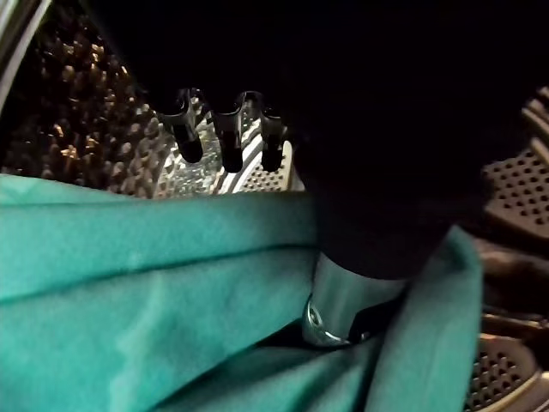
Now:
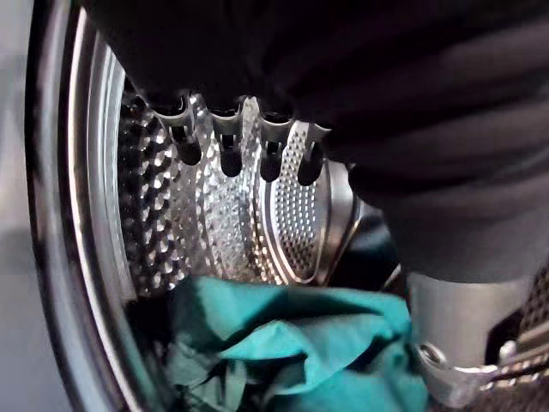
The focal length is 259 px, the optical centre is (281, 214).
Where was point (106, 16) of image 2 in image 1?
on the gripper
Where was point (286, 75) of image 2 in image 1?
on the gripper
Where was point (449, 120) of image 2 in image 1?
on the gripper
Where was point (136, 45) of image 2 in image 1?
on the gripper
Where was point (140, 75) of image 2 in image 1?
on the gripper
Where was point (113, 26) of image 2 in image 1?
on the gripper
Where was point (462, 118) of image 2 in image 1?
on the gripper
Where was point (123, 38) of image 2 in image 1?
on the gripper
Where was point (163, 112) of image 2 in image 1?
on the gripper
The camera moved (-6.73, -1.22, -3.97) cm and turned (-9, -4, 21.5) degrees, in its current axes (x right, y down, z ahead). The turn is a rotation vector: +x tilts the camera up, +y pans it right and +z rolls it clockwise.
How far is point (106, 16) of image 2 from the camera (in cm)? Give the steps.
Match in image 1: it moves with the camera, so can't triangulate
Depth by eye ≈ 6.1 cm
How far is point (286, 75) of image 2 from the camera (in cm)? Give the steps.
Match in image 1: it moves with the camera, so can't triangulate
Depth by eye ≈ 6.2 cm
